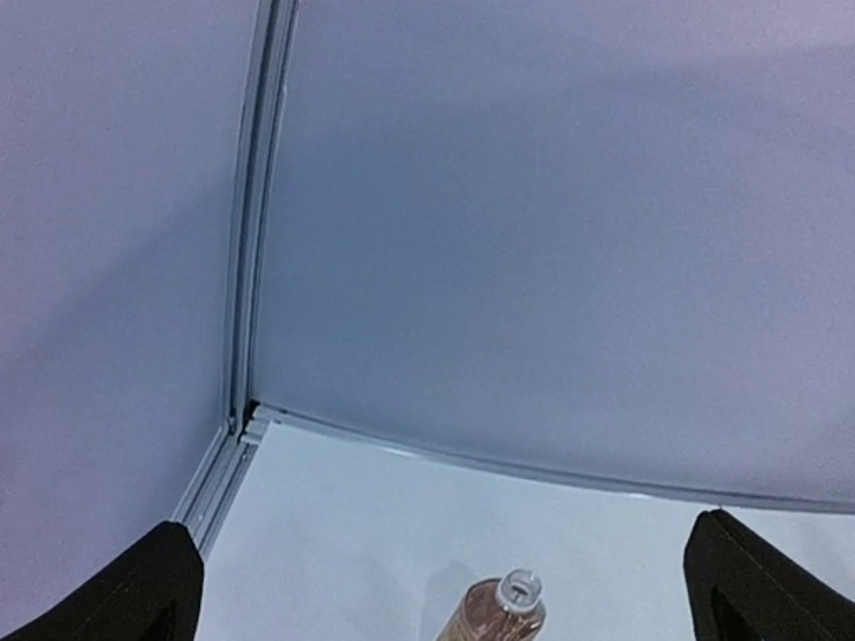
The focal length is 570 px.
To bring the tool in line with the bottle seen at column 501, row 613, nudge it right.
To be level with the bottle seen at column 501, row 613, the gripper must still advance 14.2 cm.
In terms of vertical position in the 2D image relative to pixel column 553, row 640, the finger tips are further up.
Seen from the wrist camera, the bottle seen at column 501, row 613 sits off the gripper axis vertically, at 29.5 cm down.
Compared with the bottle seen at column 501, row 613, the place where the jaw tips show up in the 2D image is higher.
